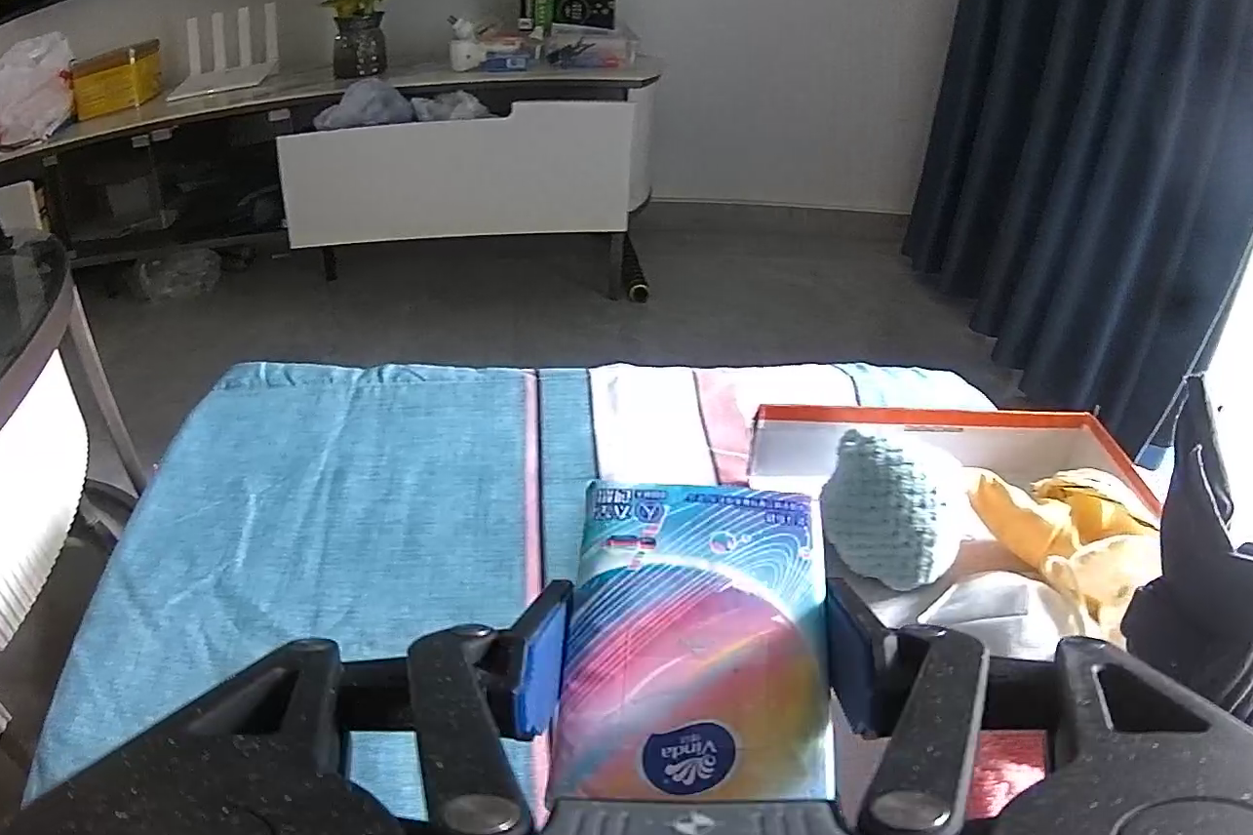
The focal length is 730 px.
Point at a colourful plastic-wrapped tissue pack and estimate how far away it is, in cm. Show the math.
Position in the image: (692, 687)
Opposite edges: (567, 640), (824, 648)
Apparent span = √((824 - 567)² + (648 - 640)²) = 257 px
Real span ≈ 4.7 cm
Depth = focal length × real span / apparent span = 730 × 4.7 / 257 = 13.4 cm
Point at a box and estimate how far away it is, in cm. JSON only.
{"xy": [135, 79], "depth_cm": 100.4}
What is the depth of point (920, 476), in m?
0.323
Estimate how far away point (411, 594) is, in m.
0.325
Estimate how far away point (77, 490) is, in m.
0.513
